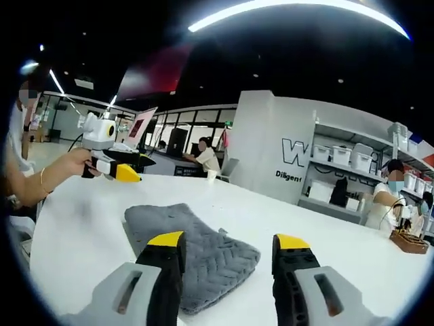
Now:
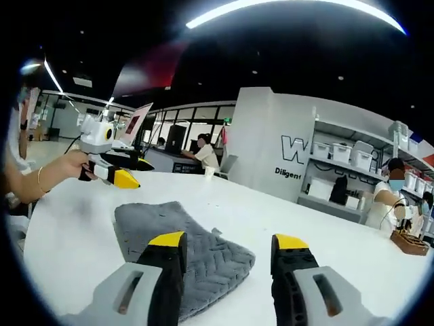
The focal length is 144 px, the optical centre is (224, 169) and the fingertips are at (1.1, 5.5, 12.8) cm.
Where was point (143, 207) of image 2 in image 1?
[153, 209]
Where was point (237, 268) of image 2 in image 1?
[244, 264]
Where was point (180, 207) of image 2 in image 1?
[188, 209]
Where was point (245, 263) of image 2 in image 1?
[251, 259]
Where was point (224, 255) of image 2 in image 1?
[232, 252]
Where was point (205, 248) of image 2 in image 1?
[213, 246]
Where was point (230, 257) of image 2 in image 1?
[238, 254]
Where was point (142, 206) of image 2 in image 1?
[152, 208]
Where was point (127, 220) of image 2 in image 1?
[138, 221]
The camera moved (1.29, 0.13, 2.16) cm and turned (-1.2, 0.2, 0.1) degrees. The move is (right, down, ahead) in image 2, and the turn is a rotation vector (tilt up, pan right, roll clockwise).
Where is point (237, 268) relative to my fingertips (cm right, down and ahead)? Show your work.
Match in image 1: (244, 264)
Lens distortion: too large to triangulate
Depth by eye: about 17.5 cm
Right of the camera: about 1.8 cm
Down from the camera: about 14.6 cm
From the fingertips = (right, down, depth) - fingertips = (1.8, 14.6, 17.5) - (1.1, 5.5, 12.8) = (0.7, 9.1, 4.7) cm
Is that point where the fingertips would close? no
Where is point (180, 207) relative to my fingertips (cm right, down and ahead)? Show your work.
Match in image 1: (188, 209)
Lens distortion: small
With the camera's turn undone = (188, 209) rotated by (1.2, -0.2, -0.1) degrees = (188, 206)
Shift in x = 188 - 180 = 8 px, too small to triangulate
Depth by eye: about 33.1 cm
Right of the camera: about -10.7 cm
Down from the camera: about 9.2 cm
From the fingertips = (right, down, depth) - fingertips = (-10.7, 9.2, 33.1) - (1.1, 5.5, 12.8) = (-11.8, 3.7, 20.3) cm
Is that point where the fingertips would close? no
